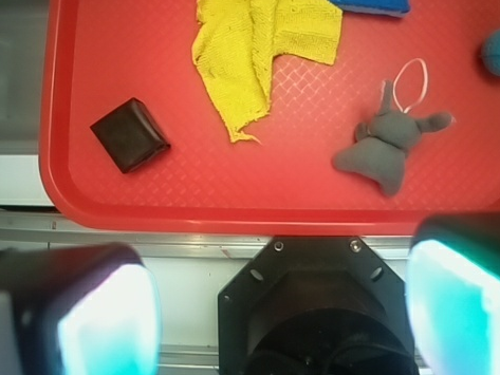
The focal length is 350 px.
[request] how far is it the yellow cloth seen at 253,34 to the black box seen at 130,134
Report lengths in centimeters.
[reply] 12.4 centimeters
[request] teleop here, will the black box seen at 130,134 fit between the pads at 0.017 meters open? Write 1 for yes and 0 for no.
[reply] 0
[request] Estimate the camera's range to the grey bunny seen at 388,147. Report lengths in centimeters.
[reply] 26.3 centimeters
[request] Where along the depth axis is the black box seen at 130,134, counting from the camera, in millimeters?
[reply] 266 millimeters
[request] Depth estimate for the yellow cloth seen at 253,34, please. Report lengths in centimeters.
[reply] 27.6 centimeters
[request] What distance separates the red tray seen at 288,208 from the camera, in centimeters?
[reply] 28.6 centimeters
